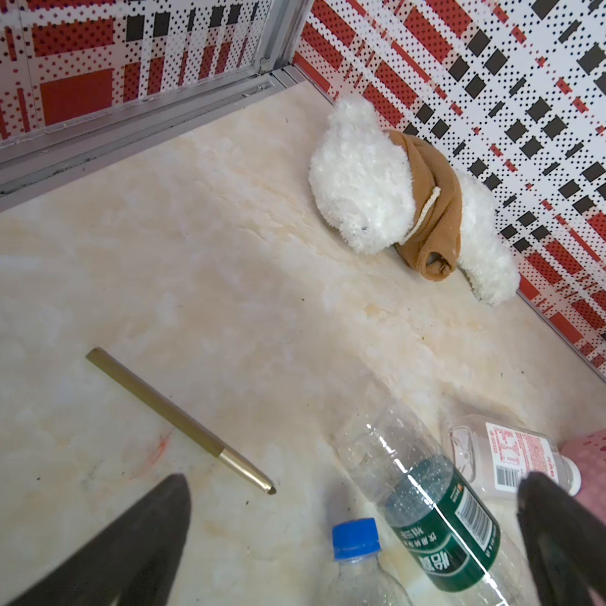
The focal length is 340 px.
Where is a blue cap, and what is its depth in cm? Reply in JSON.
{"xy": [353, 535], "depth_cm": 21.7}
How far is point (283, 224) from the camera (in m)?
0.342
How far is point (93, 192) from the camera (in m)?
0.256
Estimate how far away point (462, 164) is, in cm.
51.9
